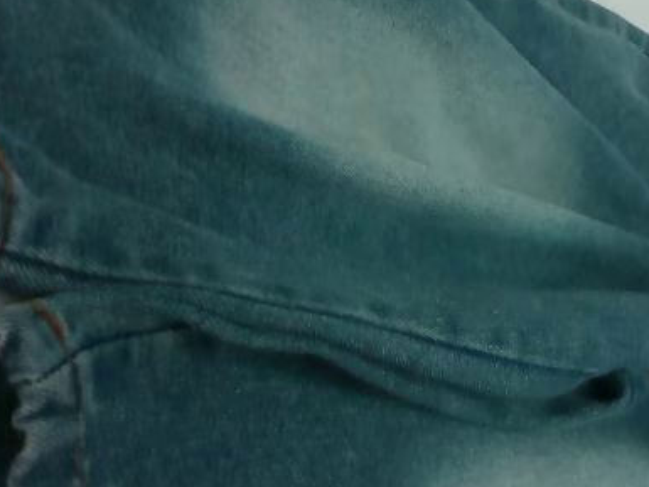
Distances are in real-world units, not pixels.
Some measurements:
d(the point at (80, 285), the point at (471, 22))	19.8 cm.
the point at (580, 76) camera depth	41.5 cm.
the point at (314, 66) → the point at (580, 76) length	14.8 cm.
